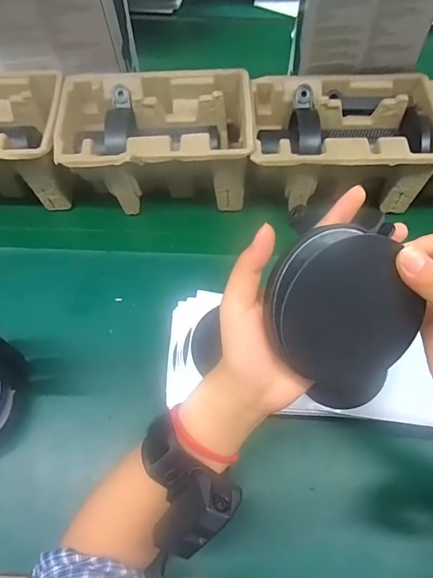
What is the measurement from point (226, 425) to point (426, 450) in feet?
0.836

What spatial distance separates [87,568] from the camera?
0.272 metres

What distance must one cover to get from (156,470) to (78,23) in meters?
0.498

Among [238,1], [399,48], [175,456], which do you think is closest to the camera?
[175,456]

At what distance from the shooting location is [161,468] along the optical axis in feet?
0.890

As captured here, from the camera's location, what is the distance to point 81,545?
0.939 ft

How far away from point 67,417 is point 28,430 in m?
0.038

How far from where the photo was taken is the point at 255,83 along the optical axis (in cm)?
50.7

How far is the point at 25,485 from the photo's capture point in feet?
1.259

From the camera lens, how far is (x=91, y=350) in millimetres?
450

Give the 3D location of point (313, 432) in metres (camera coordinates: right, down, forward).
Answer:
(0.102, 0.151, 0.405)

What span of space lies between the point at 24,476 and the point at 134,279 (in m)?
0.241

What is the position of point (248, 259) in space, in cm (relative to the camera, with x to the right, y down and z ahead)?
(1.9, -1.7, 23.5)

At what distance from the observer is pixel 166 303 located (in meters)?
0.489

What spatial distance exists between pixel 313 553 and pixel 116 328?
31.6 centimetres

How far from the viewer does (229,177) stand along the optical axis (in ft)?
1.606

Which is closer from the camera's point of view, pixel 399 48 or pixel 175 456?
pixel 175 456

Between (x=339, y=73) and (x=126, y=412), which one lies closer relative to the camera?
(x=126, y=412)

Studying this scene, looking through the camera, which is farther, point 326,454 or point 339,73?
point 339,73

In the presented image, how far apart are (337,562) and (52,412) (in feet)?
1.056

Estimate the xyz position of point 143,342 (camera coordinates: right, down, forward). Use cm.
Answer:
(-8.4, 6.3, 46.4)

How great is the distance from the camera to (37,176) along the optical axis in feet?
1.636

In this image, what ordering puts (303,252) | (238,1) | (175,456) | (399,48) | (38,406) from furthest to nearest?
1. (238,1)
2. (399,48)
3. (38,406)
4. (175,456)
5. (303,252)
